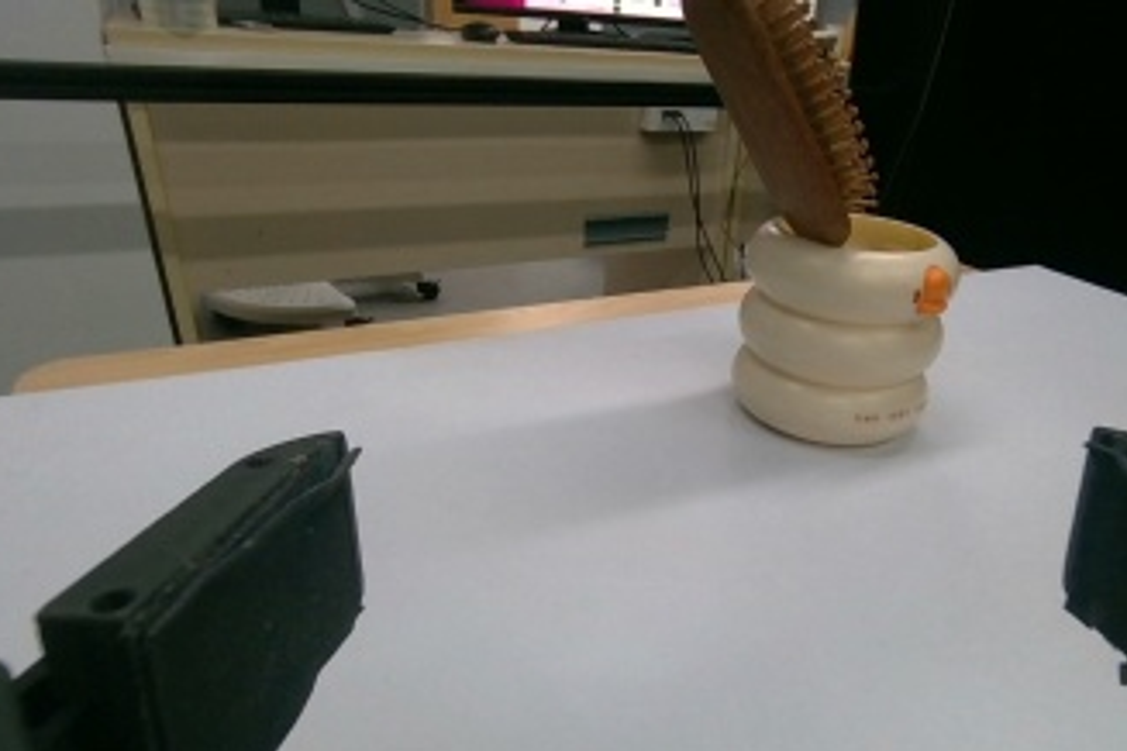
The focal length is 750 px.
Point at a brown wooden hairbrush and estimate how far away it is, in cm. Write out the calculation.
Location: (770, 67)
Opposite edges: (739, 134), (841, 83)
Apparent span = sqrt((841 - 739)^2 + (134 - 83)^2) = 114 px
Real span: about 4.7 cm
Distance from the camera = focal length * real span / apparent span = 750 * 4.7 / 114 = 30.9 cm
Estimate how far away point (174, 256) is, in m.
1.276
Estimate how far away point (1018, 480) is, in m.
0.355
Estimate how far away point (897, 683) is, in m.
0.237
